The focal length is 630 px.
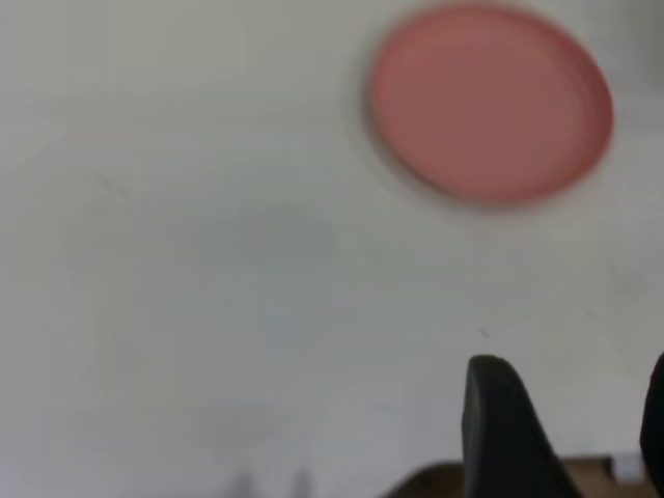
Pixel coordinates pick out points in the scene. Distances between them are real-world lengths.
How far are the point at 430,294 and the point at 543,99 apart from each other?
203 mm

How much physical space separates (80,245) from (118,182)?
5.3 centimetres

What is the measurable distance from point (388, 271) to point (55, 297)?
22.3 cm

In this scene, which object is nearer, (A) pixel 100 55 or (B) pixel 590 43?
(A) pixel 100 55

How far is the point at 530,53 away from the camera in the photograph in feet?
1.788

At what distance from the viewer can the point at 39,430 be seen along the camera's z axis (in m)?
0.387

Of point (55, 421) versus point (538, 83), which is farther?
point (538, 83)

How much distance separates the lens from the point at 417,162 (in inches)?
19.18

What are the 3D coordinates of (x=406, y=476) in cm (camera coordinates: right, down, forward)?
(4.3, 14.1, 40.8)

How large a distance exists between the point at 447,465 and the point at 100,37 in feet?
1.323

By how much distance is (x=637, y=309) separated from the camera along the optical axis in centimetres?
47.2

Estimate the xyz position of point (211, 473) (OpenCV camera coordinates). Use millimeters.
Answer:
(-78, 133, 392)

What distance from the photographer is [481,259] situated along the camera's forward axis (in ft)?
1.541

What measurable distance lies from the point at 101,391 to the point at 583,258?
352 mm

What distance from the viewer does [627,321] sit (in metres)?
0.468

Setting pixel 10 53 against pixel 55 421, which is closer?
pixel 55 421

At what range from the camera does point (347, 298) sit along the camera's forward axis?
44.4 cm

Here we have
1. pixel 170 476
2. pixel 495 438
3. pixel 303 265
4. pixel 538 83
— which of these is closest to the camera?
pixel 495 438

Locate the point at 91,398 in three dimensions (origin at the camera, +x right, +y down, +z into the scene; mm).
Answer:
(-153, 88, 397)

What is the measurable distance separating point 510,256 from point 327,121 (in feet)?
0.570

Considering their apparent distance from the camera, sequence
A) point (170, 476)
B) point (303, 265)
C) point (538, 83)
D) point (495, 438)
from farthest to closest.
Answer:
point (538, 83) → point (303, 265) → point (170, 476) → point (495, 438)

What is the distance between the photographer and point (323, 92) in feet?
1.649

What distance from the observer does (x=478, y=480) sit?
8.5 centimetres
